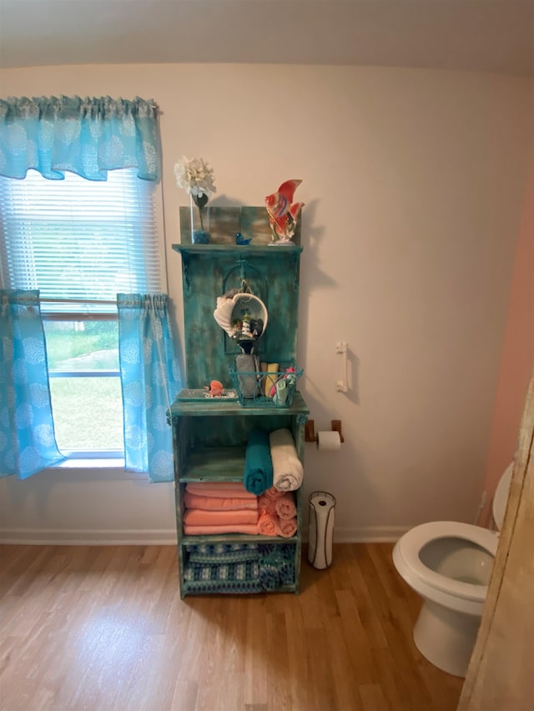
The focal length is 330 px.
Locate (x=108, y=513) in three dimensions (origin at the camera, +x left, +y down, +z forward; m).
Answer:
(0.90, 0.89, 1.86)

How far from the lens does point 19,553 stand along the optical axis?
71.4 inches

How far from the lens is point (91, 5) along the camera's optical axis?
3.87 feet

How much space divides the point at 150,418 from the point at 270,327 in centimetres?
76

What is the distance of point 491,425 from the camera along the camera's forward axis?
180 centimetres

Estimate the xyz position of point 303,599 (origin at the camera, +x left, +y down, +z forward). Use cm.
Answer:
(-17, 115, 155)

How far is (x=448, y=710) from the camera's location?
115 centimetres

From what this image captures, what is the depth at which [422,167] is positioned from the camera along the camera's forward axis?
1555 mm

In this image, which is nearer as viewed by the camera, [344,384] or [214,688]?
[214,688]

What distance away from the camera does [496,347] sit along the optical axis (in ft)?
5.66

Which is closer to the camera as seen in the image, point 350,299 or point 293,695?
point 293,695

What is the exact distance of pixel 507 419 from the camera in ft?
5.50

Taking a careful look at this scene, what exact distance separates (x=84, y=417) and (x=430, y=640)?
190 centimetres

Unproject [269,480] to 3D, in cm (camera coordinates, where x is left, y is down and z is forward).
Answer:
(-1, 52, 137)

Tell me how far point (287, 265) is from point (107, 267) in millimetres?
892

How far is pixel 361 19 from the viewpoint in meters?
1.22

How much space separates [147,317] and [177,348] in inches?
8.4

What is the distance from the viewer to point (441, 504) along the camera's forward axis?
6.18 ft

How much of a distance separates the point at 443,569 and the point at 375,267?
1390 millimetres

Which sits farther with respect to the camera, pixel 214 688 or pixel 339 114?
pixel 339 114

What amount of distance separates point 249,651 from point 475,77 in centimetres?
266
